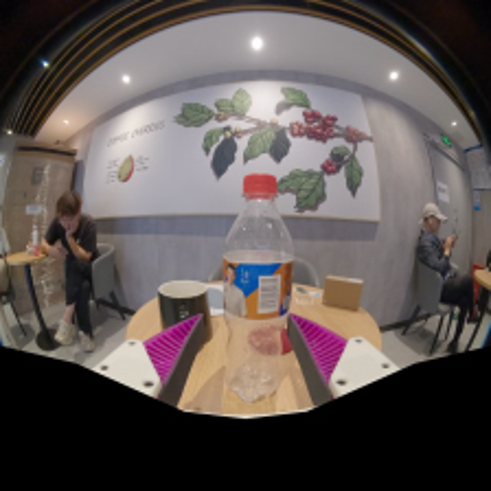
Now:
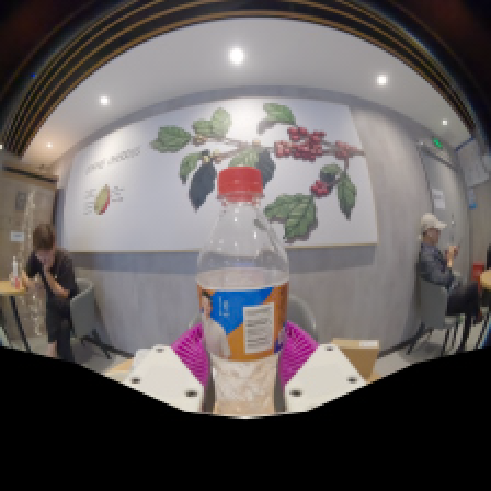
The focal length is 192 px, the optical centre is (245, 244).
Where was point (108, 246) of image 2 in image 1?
[131, 211]
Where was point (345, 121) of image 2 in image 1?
[356, 109]
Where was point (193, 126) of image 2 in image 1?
[216, 104]
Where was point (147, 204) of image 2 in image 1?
[172, 173]
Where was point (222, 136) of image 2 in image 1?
[243, 115]
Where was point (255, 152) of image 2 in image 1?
[272, 130]
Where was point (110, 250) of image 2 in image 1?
[133, 215]
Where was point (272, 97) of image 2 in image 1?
[290, 82]
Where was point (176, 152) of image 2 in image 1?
[199, 126]
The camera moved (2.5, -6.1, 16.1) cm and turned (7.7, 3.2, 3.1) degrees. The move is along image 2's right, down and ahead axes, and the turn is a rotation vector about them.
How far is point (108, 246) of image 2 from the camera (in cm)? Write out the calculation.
In image 1: (131, 211)
Lens distortion: too large to triangulate
Depth by eye ≈ 134.1 cm
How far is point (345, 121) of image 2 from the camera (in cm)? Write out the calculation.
In image 1: (356, 109)
Lens distortion: too large to triangulate
Depth by eye ≈ 117.8 cm
